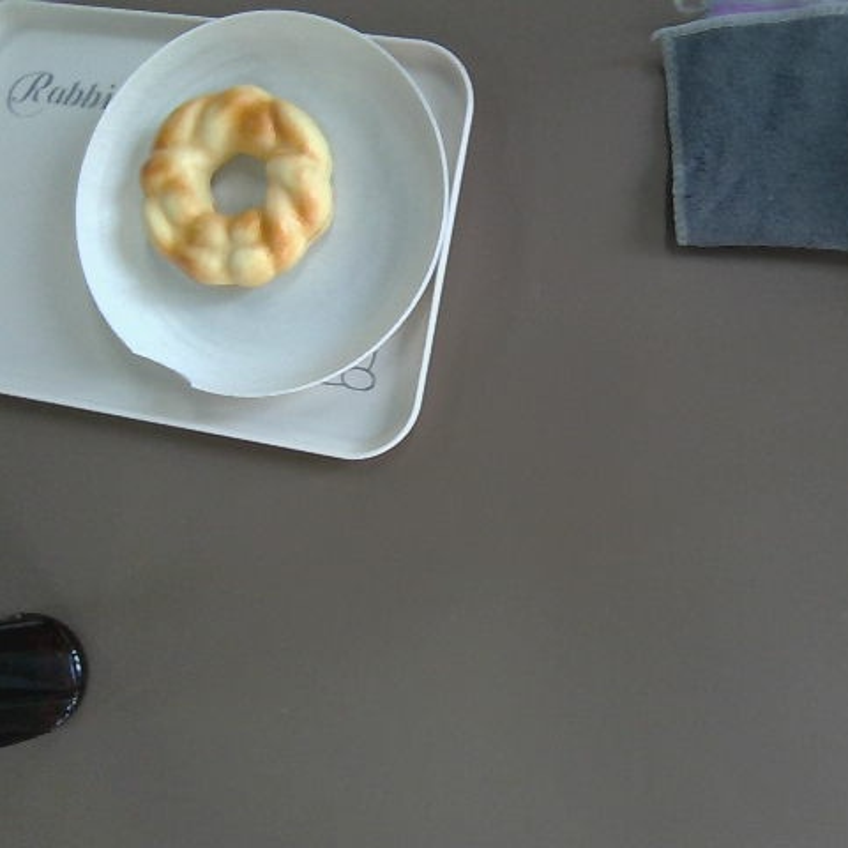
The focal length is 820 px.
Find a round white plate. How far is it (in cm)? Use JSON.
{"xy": [281, 336], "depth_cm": 43.2}
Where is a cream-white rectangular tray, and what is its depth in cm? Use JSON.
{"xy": [50, 62], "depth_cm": 46.8}
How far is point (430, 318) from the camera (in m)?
0.419
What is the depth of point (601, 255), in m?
0.416
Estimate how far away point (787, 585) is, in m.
0.393
